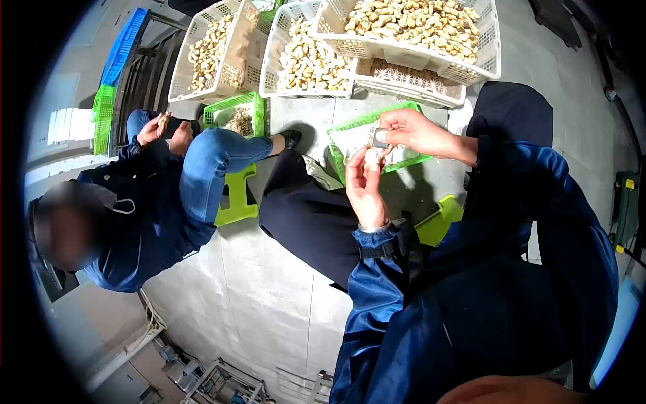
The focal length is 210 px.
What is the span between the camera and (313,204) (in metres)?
0.366

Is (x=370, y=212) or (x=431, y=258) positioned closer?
(x=370, y=212)

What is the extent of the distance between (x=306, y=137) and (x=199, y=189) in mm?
498

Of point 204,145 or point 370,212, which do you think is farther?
point 204,145

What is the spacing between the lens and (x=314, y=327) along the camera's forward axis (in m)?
1.039

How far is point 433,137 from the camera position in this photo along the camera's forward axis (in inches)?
10.34

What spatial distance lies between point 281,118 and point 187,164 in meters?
0.512

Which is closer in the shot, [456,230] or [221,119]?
[456,230]

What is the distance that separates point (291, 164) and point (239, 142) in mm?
149

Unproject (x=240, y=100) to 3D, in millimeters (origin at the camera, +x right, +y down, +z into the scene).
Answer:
(-440, -458, 774)

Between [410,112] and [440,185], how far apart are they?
0.563m

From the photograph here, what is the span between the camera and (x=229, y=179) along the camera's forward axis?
749mm

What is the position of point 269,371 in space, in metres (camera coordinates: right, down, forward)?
(-0.604, 1.479, 1.278)

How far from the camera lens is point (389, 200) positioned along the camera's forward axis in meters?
0.793

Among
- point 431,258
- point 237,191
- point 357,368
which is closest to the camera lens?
point 357,368

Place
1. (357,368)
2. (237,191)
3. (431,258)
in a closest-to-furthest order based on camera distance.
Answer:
(357,368) < (431,258) < (237,191)

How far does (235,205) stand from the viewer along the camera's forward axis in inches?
31.19

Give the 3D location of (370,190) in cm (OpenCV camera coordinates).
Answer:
(5.2, -2.0, 33.5)

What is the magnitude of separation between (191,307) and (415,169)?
6.331 feet

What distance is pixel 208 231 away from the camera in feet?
1.972

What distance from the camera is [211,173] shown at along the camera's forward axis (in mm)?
420

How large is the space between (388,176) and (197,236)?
28.63 inches

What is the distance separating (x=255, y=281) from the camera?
1040mm
